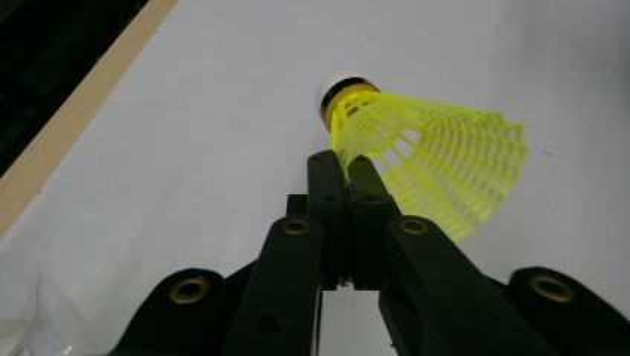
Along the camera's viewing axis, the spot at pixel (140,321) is 5.2 cm out.
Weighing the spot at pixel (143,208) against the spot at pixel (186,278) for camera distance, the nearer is the spot at pixel (186,278).
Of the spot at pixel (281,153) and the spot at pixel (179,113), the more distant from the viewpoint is the spot at pixel (179,113).
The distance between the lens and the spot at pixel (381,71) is 26.0 cm.
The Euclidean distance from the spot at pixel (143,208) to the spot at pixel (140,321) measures 22.1 cm.
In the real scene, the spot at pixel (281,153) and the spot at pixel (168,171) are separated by 9.5 cm, point to point.
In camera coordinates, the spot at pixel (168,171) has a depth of 26.0 cm.
